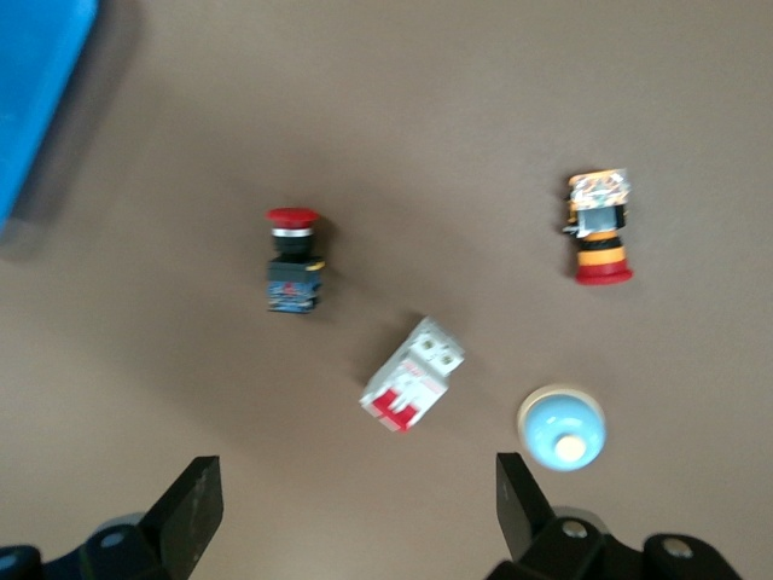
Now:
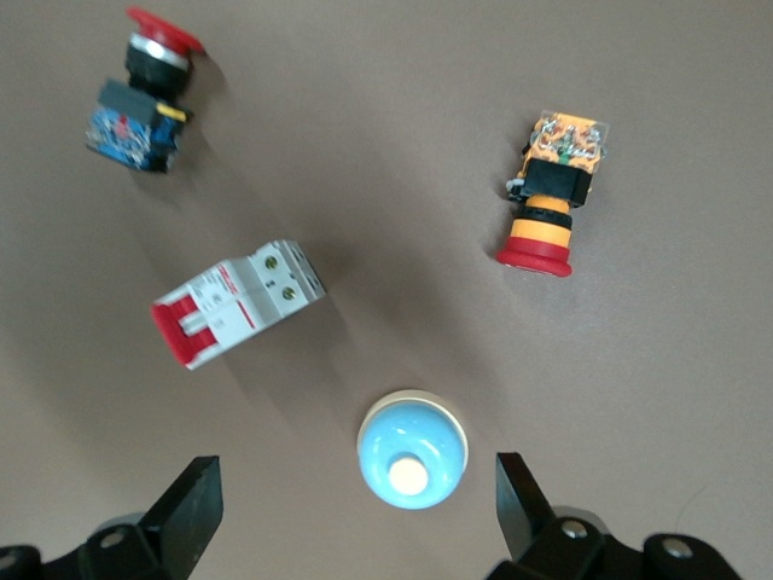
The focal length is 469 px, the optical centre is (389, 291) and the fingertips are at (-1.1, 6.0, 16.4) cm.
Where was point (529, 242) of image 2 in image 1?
[596, 267]
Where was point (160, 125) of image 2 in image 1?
[310, 278]
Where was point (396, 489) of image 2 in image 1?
[565, 459]
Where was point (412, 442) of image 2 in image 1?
[563, 424]
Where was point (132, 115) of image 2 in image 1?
[293, 280]
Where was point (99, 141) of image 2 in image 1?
[275, 304]
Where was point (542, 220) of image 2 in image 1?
[601, 249]
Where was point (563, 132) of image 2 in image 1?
[593, 184]
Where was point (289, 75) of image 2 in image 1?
[380, 206]
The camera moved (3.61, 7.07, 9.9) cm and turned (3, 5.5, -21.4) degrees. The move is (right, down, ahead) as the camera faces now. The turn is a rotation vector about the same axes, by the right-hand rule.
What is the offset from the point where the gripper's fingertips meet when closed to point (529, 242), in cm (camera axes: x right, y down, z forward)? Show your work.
Same point in image 1: (596, 267)
Lens distortion: small
Corrected for the turn = (596, 267) rotated by (-3, -5.5, 21.4) degrees = (536, 358)
Shift in y = 358 - 242 = 116 px
Pixels from centre = 358 - 291 = 67 px
Depth = (focal length * move down - pixels from centre * move ahead) / shift = (469 * 7.07 - 67 * 9.9) / 116 = (3315.83 - 663.3) / 116 = 2652.53 / 116 = 22.9 cm
Right of the camera = (x - centre x) * depth / focal length = (529 - 389) * 22.9 / 469 = 6.8 cm
Down from the camera = (y - centre y) * depth / focal length = (242 - 291) * 22.9 / 469 = -2.4 cm
Offset = (right, down, depth) - fingertips = (6.8, -2.4, 22.9) - (-1.1, 6.0, 16.4) = (7.9, -8.4, 6.5) cm
Between the fingers? no
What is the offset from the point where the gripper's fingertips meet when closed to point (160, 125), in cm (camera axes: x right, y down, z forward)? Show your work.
Same point in image 1: (310, 278)
Lens distortion: small
Corrected for the turn = (310, 278) rotated by (-3, -5.5, 21.4) degrees = (270, 265)
Shift in y = 265 - 125 = 140 px
Pixels from centre = 265 - 291 = -26 px
Depth = (focal length * move down - pixels from centre * move ahead) / shift = (469 * 7.07 - (-26) * 9.9) / 140 = (3315.83 - (-257.4)) / 140 = 3573.23 / 140 = 25.5 cm
Right of the camera: about -12.6 cm
Down from the camera: about -9.2 cm
Offset = (right, down, depth) - fingertips = (-12.6, -9.2, 25.5) - (-1.1, 6.0, 16.4) = (-11.5, -15.2, 9.1) cm
Between the fingers? no
